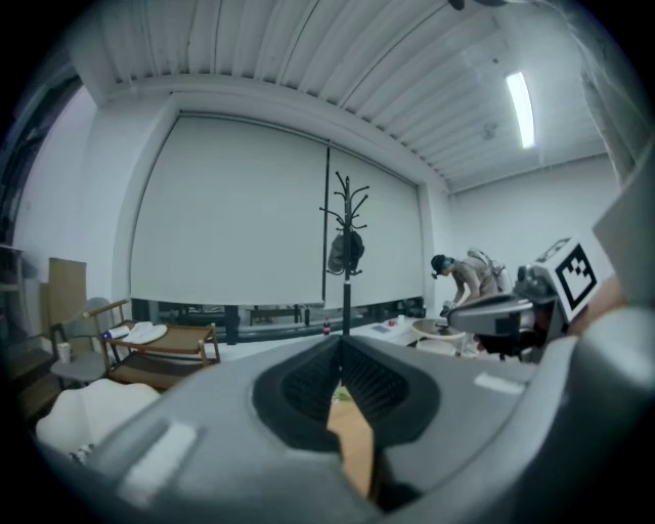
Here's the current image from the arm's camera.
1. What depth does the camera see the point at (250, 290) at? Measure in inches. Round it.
45 in.
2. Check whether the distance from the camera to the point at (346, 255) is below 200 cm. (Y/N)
Y.
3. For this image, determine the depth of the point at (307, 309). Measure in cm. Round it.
170 cm.
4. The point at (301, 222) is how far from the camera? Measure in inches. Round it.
55 in.
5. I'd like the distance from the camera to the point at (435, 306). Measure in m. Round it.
2.03 m.
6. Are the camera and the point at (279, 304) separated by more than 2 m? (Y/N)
N.
